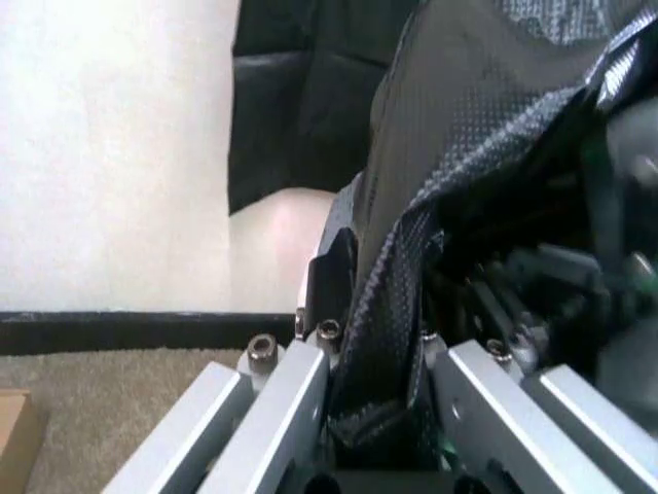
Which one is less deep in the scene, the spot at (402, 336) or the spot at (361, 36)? the spot at (402, 336)
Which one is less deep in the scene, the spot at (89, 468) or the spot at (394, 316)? the spot at (394, 316)
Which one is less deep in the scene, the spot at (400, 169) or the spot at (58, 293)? the spot at (400, 169)
